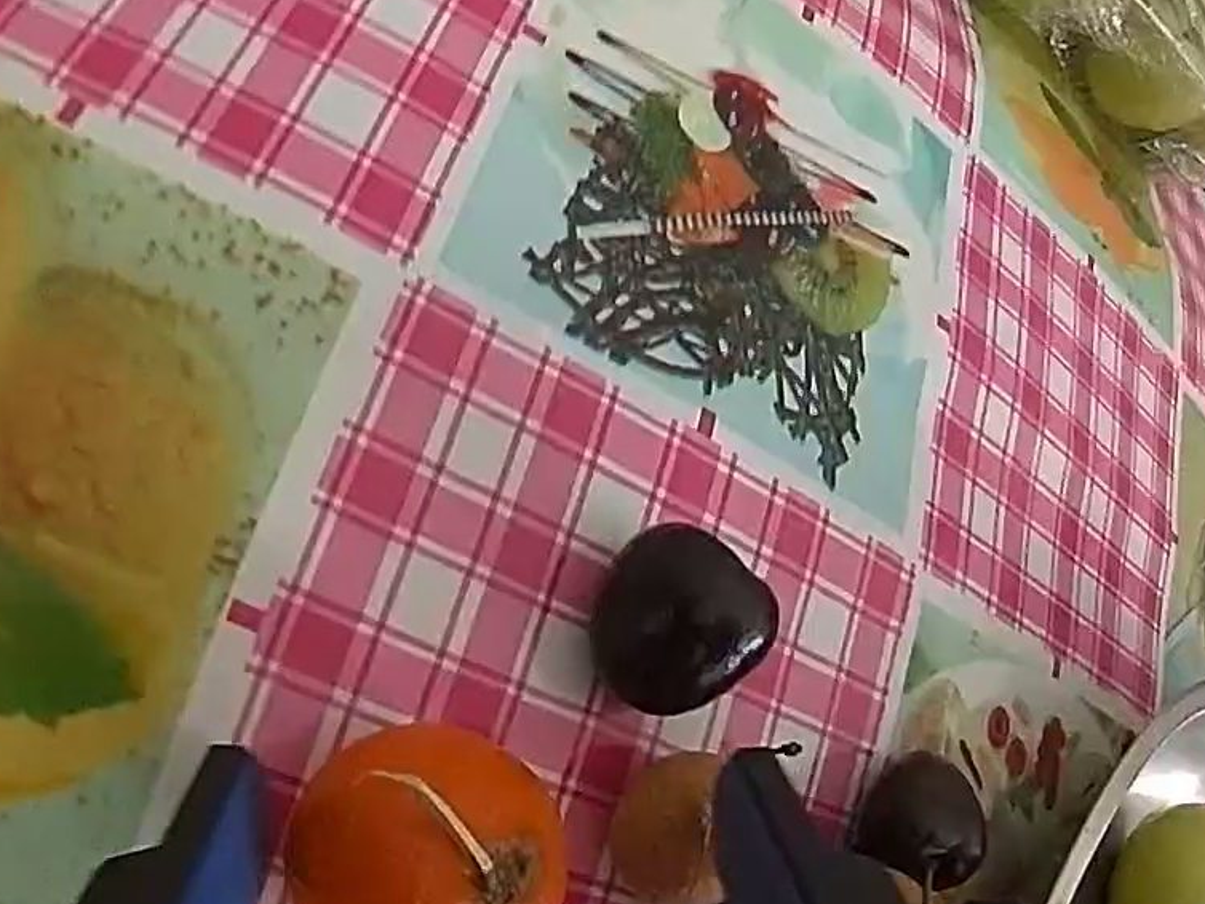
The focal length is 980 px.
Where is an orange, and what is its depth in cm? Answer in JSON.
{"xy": [427, 858], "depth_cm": 11.1}
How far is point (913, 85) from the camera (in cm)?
23.1
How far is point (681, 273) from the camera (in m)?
0.184
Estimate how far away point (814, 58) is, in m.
0.214
